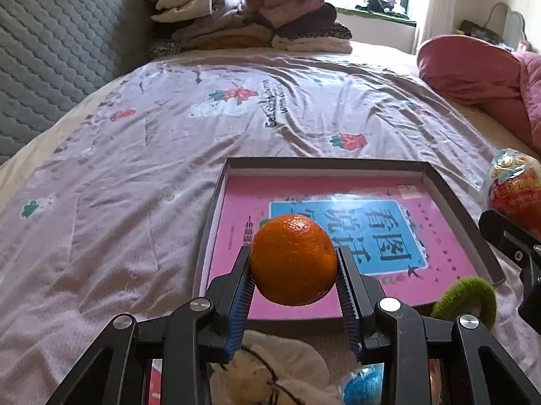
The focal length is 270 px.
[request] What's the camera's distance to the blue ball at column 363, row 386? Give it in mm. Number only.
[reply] 132
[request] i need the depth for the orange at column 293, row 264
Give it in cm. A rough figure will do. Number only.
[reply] 10
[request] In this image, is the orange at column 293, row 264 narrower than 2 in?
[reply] yes
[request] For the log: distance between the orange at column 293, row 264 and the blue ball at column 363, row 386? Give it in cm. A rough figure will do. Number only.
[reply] 12
